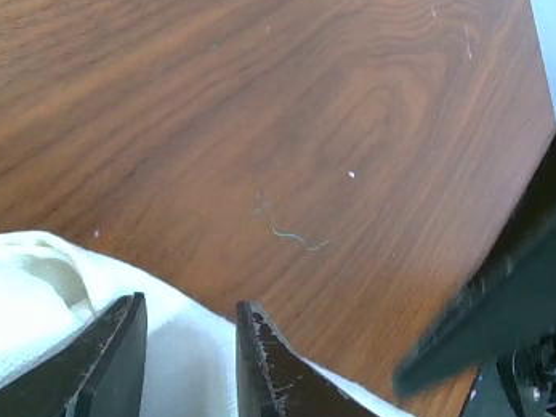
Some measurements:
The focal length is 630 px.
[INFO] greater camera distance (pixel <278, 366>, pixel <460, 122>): pixel <460, 122>
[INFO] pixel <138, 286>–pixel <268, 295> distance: 7.6 cm
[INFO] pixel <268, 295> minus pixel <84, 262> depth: 8.3 cm
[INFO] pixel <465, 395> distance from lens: 36.6 cm
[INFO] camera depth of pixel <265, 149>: 23.0 cm
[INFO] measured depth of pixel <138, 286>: 15.4 cm
